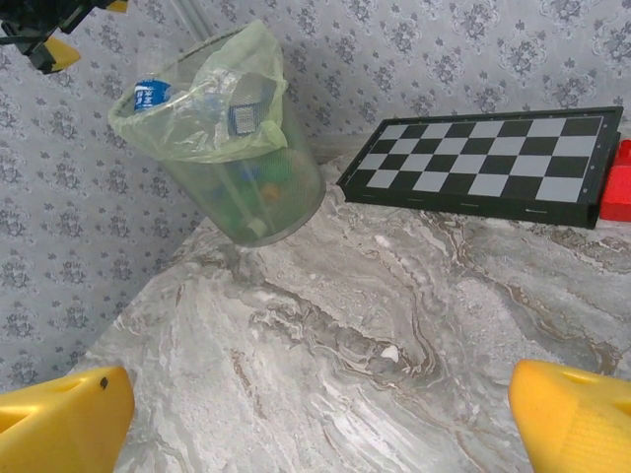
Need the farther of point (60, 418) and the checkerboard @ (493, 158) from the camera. Out of point (60, 418) and the checkerboard @ (493, 158), the one further from the camera is the checkerboard @ (493, 158).
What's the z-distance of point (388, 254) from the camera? Point (388, 254) has a depth from the camera of 538 mm.
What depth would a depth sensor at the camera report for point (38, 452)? Point (38, 452) sits 65 mm from the camera.
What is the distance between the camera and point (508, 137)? In this image, the depth of point (508, 137) is roughly 538 mm.
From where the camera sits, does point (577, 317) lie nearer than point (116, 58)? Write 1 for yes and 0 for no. 1
